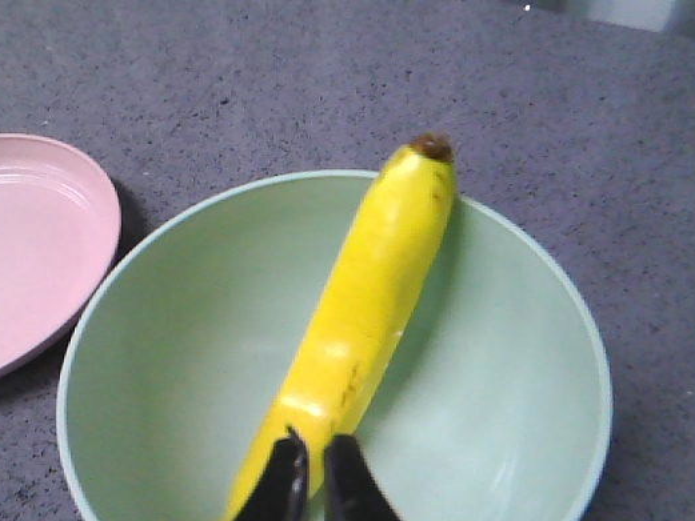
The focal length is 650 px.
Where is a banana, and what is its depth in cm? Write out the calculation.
Position in the image: (392, 240)
Edge pixels: (302, 341), (379, 379)
Apparent size = sqrt((379 - 302)^2 + (379 - 341)^2) = 86 px
Actual size ≈ 3.7 cm
Distance = focal length * actual size / apparent size = 650 * 3.7 / 86 = 28.0 cm
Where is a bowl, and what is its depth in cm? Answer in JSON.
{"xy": [484, 427], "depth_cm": 28.6}
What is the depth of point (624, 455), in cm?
30.7
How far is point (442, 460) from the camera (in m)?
0.293
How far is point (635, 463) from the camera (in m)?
0.304
